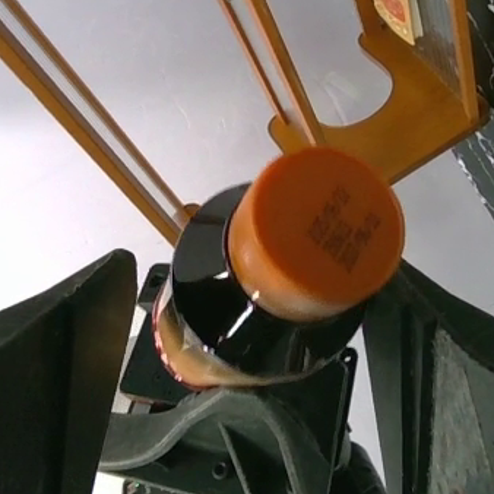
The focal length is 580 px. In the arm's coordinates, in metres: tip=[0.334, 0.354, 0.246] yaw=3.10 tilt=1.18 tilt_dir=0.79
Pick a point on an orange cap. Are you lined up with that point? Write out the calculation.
Orange cap: pixel (317, 225)
Going straight down, the gripper lands at: (247, 260)
Error right in the image ~ -0.006 m, after correcting for the viewing angle (in raw pixels, the point is right of the landing spot)
Error up in the image ~ 0.055 m
Image right, in the arm's axes = (cos(yaw), sin(yaw)) = (cos(3.10), sin(3.10)) = (-0.999, 0.042)
Image up, in the arm's axes = (-sin(yaw), cos(yaw)) = (-0.042, -0.999)
Move = error right * image right + error up * image up = -0.006 * (-0.999, 0.042) + 0.055 * (-0.042, -0.999) = (0.004, -0.055) m
Goal = tip + move = (0.334, 0.354) + (0.004, -0.055) = (0.338, 0.299) m
Distance to move = sqrt(0.004**2 + (-0.055)**2) = 0.055 m
Lined up (within 0.02 m)? 0.055 >= 0.02, so no
